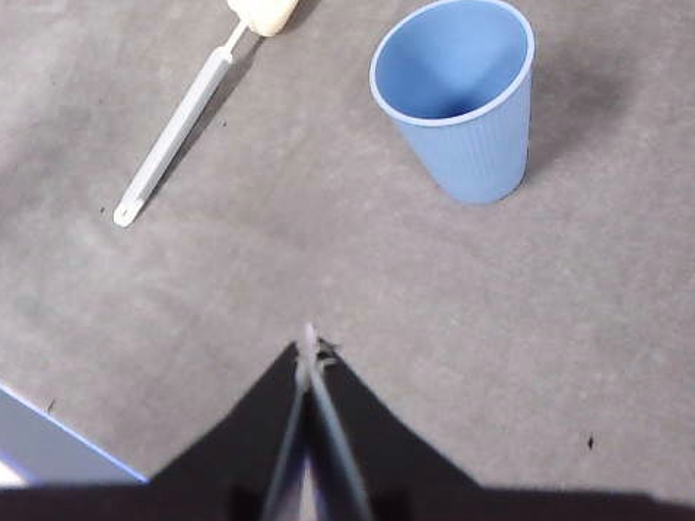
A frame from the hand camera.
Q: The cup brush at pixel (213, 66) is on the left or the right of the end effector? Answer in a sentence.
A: Measured against the claw, the cup brush at pixel (213, 66) lies left.
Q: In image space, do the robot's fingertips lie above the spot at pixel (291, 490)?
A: Yes.
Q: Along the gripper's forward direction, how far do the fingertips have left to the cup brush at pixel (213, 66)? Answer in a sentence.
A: The approach-axis offset between the TCP and the cup brush at pixel (213, 66) is 0.421 m.
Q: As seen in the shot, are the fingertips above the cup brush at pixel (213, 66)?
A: No.
